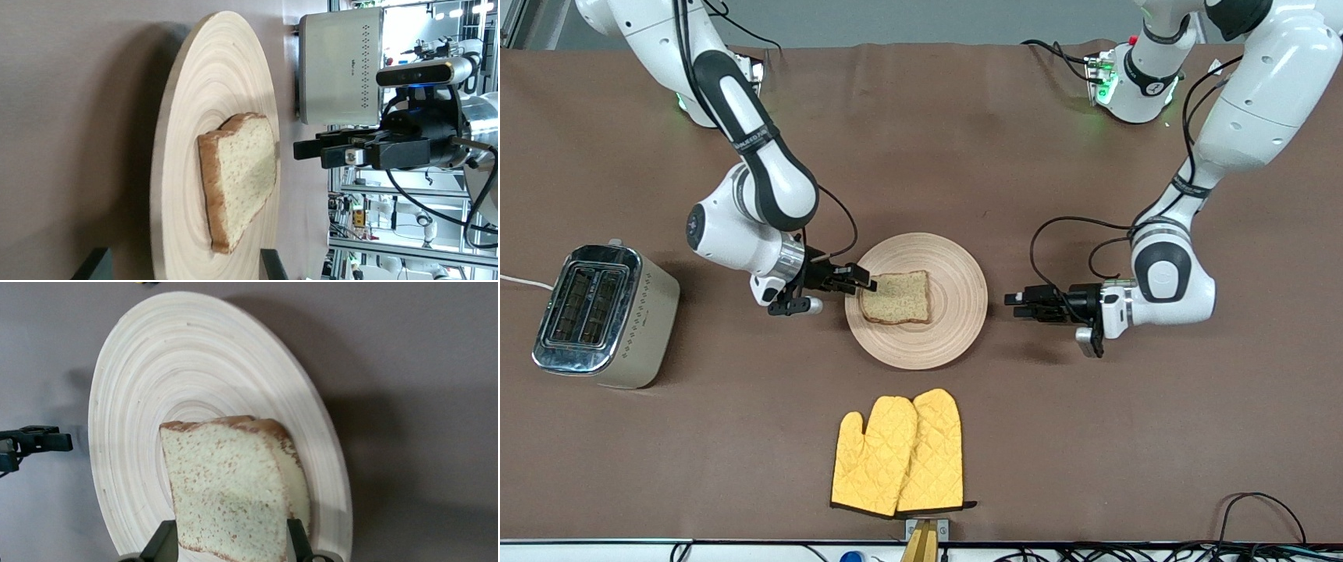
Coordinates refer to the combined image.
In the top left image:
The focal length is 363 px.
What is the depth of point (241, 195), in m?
0.363
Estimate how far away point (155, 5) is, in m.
0.277
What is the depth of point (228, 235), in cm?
33.6
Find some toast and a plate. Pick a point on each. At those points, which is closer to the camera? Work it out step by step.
Toast: at (242, 175), depth: about 36.4 cm
Plate: at (192, 147), depth: about 31.0 cm
Compare the depths: 31.0 < 36.4
Answer: plate
